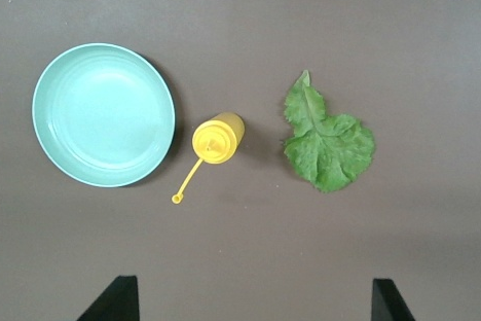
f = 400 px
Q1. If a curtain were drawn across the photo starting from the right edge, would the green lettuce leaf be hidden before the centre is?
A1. yes

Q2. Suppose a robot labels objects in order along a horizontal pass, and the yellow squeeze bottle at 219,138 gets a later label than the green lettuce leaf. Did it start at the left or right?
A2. right

